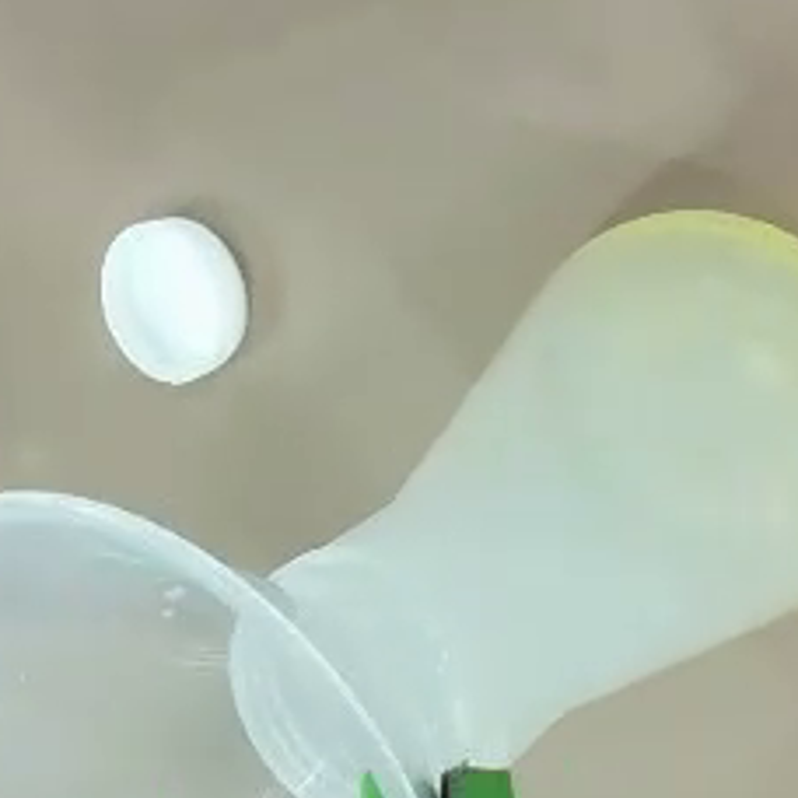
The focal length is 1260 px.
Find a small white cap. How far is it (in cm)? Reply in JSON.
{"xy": [173, 292], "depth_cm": 39.8}
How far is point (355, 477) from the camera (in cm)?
39.4
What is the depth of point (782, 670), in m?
0.336
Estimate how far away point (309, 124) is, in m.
0.356
